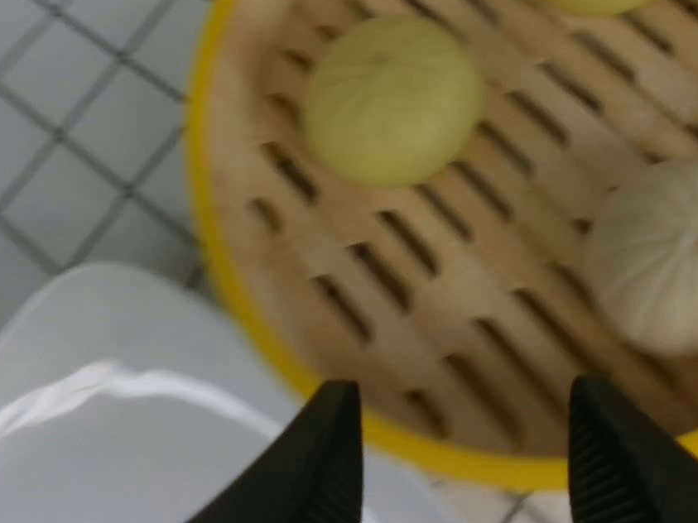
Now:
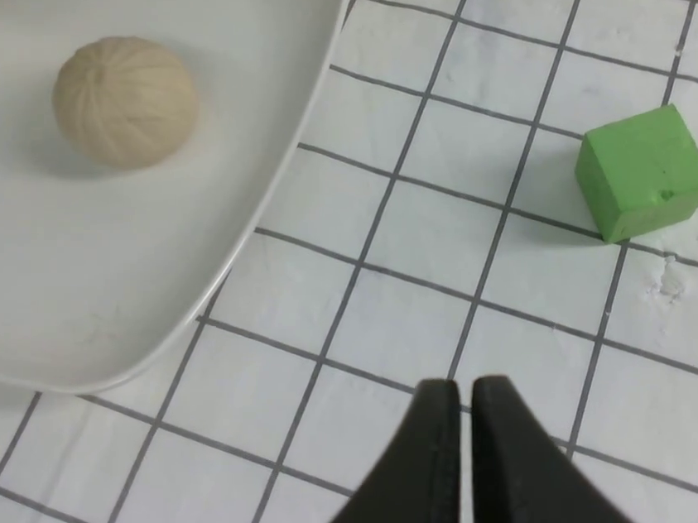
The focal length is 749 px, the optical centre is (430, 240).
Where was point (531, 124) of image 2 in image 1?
out of view
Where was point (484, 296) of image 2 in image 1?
out of view
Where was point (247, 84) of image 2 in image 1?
out of view
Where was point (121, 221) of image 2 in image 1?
out of view
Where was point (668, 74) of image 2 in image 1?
out of view
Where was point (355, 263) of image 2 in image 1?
out of view
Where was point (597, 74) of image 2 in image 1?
out of view
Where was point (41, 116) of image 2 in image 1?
out of view
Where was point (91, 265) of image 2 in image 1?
out of view
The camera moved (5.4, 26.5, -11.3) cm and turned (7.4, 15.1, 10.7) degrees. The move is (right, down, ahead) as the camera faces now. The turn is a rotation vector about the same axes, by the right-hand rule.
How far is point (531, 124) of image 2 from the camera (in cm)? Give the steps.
In image 1: out of view, so can't triangulate
Depth by eye: about 31.5 cm
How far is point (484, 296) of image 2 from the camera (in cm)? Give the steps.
In image 1: out of view, so can't triangulate
Depth by eye: about 28.8 cm
